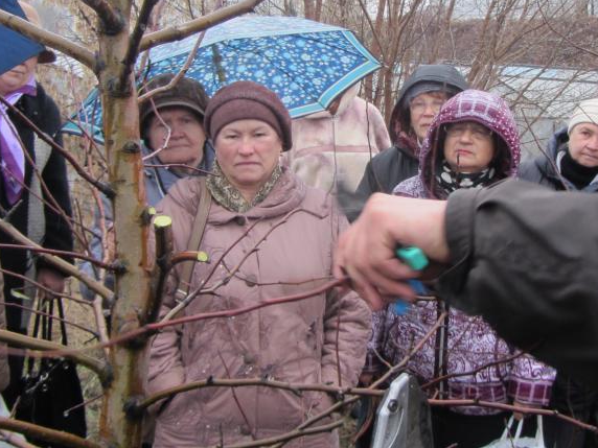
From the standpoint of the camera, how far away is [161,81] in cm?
362

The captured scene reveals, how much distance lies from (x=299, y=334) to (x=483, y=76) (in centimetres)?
551

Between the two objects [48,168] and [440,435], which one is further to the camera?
[48,168]

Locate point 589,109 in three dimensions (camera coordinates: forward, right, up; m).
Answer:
(3.81, 1.43, 0.57)

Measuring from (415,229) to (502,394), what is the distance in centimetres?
212

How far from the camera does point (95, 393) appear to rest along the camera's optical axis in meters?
5.61

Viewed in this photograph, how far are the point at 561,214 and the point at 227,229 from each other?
188cm

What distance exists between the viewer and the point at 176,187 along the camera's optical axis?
2.83 meters

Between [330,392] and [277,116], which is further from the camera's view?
[277,116]

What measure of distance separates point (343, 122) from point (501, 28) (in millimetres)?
3873

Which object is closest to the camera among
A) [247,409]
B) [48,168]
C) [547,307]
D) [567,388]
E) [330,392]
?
[547,307]

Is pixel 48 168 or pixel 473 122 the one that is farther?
pixel 48 168

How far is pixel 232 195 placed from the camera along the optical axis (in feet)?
8.95

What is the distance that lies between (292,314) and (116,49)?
1.28 meters

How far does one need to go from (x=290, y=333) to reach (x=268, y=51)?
1.89m

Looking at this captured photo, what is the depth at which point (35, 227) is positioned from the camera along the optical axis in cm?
373

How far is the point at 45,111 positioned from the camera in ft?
13.4

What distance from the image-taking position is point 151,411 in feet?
9.02

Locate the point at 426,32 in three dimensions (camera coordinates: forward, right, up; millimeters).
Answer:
(7566, 1225, 1850)

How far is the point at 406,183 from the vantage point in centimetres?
321

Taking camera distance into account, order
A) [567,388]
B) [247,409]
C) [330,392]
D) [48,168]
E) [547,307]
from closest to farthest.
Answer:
1. [547,307]
2. [330,392]
3. [247,409]
4. [567,388]
5. [48,168]

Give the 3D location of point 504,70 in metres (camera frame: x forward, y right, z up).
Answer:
(7.70, 2.03, 1.52)

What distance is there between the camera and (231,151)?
2.79m
